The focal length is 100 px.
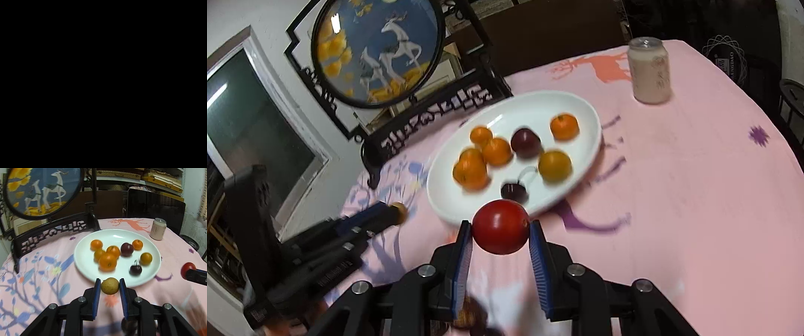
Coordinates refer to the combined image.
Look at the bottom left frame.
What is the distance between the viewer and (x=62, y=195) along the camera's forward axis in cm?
29.5

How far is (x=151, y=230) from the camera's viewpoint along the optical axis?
1.312ft

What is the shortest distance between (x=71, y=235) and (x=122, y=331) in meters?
0.398

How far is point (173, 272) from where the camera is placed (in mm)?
248

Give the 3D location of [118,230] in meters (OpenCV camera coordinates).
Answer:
(0.057, -0.085, 0.382)

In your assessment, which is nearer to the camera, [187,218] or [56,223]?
[56,223]

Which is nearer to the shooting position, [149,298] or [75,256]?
[149,298]

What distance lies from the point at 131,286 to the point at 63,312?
0.152 m

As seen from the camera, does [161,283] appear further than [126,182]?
No

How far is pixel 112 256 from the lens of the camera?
24.1cm

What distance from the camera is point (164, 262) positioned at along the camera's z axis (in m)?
0.281

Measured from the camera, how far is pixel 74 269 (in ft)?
0.844

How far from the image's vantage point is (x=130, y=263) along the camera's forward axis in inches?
11.01

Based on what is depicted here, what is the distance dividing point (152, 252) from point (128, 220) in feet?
1.064

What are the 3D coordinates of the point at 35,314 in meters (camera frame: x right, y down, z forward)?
(-0.162, 0.142, 0.150)

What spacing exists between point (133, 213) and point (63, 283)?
1078 mm

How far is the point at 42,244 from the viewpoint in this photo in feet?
1.180
